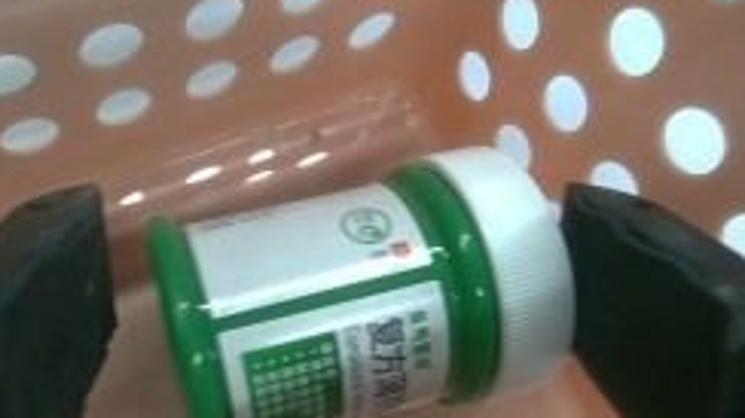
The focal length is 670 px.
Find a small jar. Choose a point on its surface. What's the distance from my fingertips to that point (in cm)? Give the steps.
Where the fingertips would meet: pixel (326, 243), depth ~ 10.8 cm
Small jar: pixel (370, 300), depth ~ 8.7 cm
Forward = object depth - fingertip depth = 8.7 - 10.8 = -2.1 cm
Right of the fingertips ~ 0.5 cm
Down from the fingertips ~ 0.8 cm
Total distance = sqrt(forward**2 + right**2 + down**2) = sqrt((-2.1)**2 + 0.5**2 + 0.8**2) = 2.3 cm
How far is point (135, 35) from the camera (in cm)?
9.0
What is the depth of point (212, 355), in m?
0.08
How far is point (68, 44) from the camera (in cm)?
8.6
